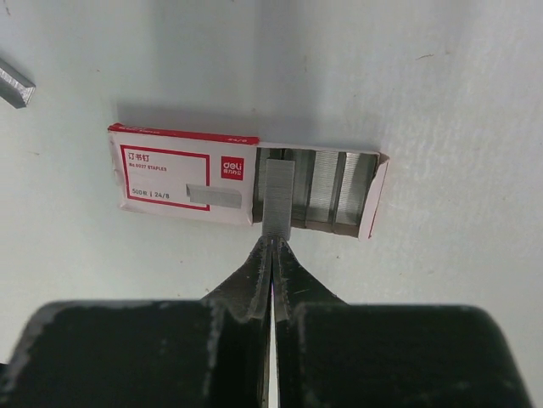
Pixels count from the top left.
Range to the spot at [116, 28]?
about 13.8 cm
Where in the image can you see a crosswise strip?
[277, 197]
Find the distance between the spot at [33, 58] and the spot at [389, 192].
about 17.2 cm
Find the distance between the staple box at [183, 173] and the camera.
about 14.9 cm
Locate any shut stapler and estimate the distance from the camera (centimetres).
not visible
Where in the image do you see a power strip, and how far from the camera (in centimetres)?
not found
